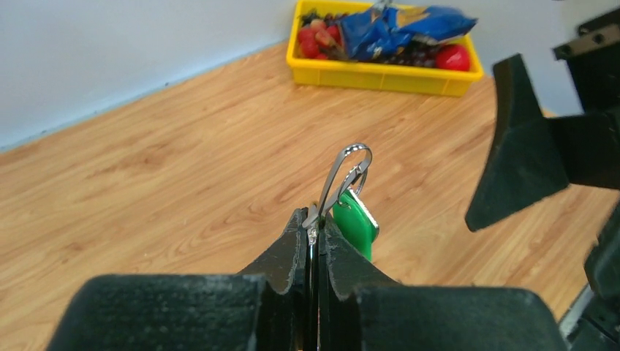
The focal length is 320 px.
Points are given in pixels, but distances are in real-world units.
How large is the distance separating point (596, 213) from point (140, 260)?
68.3 centimetres

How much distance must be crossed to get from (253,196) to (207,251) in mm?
105

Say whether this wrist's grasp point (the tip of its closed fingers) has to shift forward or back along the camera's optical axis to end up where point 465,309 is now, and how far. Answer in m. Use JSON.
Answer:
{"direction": "back", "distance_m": 0.117}

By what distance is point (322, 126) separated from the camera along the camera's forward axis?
57.6cm

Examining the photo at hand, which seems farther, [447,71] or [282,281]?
[447,71]

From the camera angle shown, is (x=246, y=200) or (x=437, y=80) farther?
(x=437, y=80)

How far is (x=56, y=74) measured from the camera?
0.518 m

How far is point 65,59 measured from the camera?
0.513m

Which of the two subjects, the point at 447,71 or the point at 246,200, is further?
the point at 447,71

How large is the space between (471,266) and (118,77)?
26.56 inches

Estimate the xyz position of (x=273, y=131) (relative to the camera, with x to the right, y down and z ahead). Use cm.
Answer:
(-7.6, -8.4, 56.4)

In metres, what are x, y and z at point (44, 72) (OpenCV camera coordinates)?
(-0.439, -0.173, 0.507)

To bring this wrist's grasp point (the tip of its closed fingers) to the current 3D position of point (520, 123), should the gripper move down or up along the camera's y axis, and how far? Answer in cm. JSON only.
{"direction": "up", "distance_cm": 5.4}

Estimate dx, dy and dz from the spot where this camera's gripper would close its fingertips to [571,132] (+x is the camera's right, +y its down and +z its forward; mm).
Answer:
(164, -47, 49)

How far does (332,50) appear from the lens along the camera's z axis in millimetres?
607

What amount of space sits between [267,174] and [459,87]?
410 mm

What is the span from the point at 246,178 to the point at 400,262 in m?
0.263

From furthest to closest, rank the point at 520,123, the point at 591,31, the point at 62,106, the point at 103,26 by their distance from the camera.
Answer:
the point at 62,106
the point at 103,26
the point at 520,123
the point at 591,31

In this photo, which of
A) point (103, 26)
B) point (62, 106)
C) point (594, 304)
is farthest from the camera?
point (62, 106)

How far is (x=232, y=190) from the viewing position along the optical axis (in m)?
0.488

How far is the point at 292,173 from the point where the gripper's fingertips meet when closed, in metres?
0.365

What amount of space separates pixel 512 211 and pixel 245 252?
1.068ft

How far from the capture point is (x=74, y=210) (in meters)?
0.457

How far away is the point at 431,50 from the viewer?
595 mm

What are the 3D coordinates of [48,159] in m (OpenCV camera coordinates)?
(-0.434, -0.031, 0.508)

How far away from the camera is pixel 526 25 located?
2.092 ft

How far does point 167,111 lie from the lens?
1.912 feet
